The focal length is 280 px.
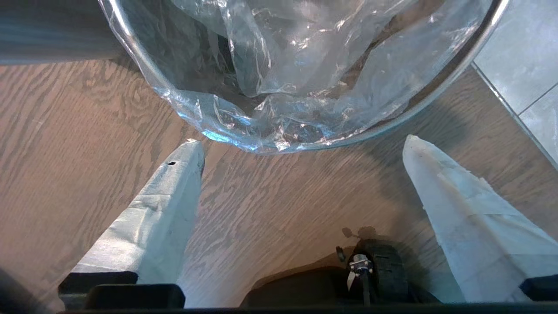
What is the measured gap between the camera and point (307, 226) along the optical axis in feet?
1.85

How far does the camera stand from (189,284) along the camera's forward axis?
617 mm

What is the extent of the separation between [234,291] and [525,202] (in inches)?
24.86

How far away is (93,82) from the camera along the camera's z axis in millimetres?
438

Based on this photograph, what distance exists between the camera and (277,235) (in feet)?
1.87

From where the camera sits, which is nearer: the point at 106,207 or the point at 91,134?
the point at 91,134

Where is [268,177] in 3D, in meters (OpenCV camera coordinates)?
(-0.019, 0.031, 0.517)

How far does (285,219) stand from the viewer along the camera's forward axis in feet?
1.82

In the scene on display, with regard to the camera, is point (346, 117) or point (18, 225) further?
point (18, 225)

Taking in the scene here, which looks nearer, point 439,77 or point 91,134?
point 439,77

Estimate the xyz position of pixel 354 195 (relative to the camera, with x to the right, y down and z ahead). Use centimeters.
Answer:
(14.5, 6.6, 54.1)

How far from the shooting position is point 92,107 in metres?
0.46

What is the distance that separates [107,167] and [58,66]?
0.17 meters

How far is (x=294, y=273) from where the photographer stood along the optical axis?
2.012 feet

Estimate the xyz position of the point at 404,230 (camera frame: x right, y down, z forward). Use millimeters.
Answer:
(258, 143, 579)

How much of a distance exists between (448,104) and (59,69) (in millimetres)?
625

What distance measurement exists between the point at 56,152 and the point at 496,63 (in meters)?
0.75

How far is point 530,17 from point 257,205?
531mm

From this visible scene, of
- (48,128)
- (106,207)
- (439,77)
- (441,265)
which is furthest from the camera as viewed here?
(441,265)

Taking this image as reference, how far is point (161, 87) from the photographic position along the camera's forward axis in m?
0.14

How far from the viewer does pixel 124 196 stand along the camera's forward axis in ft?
1.72

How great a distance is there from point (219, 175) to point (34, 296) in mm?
525

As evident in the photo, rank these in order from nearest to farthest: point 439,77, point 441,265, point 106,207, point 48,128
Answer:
point 439,77 → point 48,128 → point 106,207 → point 441,265
